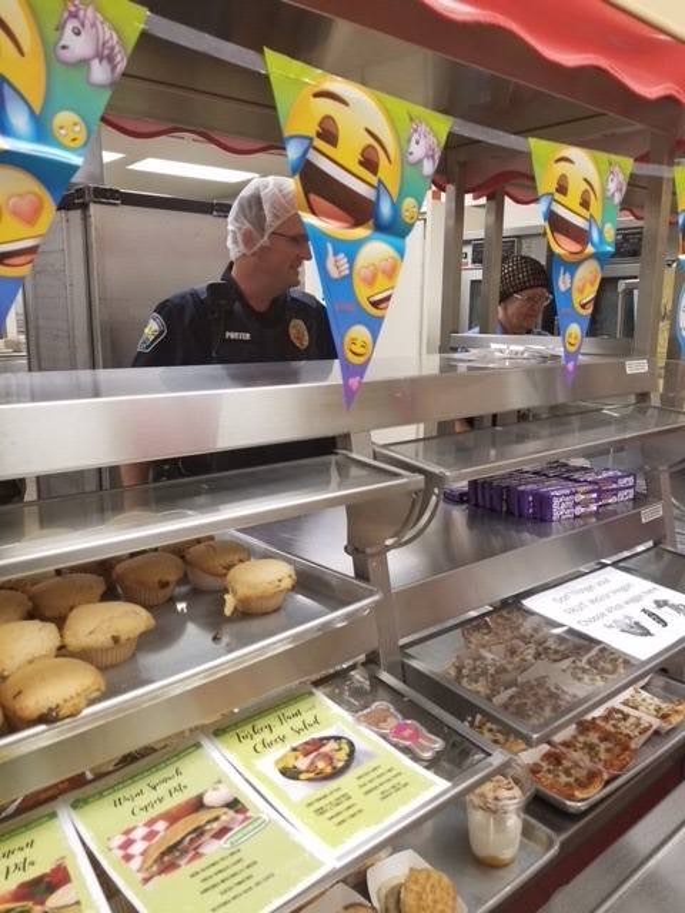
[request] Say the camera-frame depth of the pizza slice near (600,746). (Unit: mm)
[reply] It's about 1616 millimeters away.
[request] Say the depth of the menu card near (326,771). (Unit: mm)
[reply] It's about 1187 millimeters away.
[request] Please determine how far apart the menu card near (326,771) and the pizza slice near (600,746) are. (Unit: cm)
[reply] Close to 59.7 centimeters.
